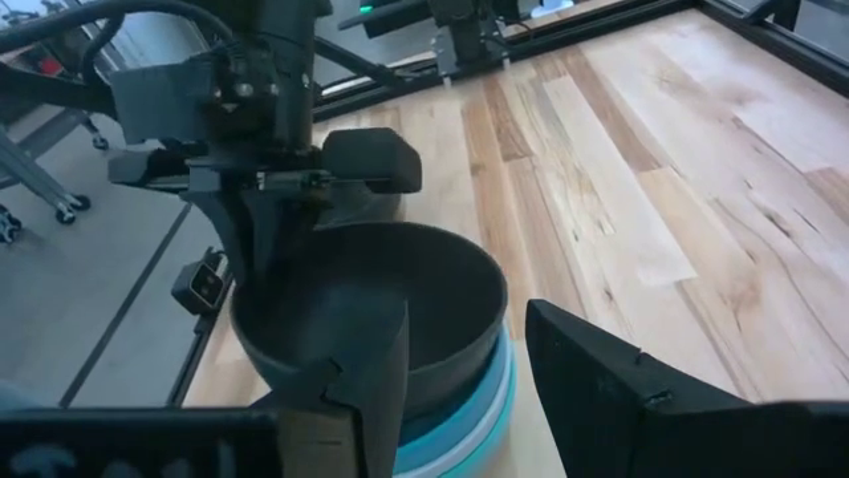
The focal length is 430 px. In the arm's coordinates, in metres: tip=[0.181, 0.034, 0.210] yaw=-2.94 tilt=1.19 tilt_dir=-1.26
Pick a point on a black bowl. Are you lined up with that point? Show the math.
Black bowl: at (369, 264)
Going straight down, the gripper lands: below the picture
Error right in the picture ≈ -0.086 m
Error up in the picture ≈ 0.148 m
Picture right, in the arm's axes = (cos(yaw), sin(yaw)) = (cos(-2.94), sin(-2.94)) = (-0.980, -0.200)
Picture up, in the arm's axes = (-sin(yaw), cos(yaw)) = (0.200, -0.980)
Move = error right × picture right + error up × picture up = -0.086 × (-0.980, -0.200) + 0.148 × (0.200, -0.980) = (0.114, -0.128) m
Goal = tip + move = (0.181, 0.034) + (0.114, -0.128) = (0.295, -0.094) m
Distance to move = √(0.114² + (-0.128)²) = 0.171 m
Lined up (within 0.02 m)? 0.171 ≥ 0.02, so no
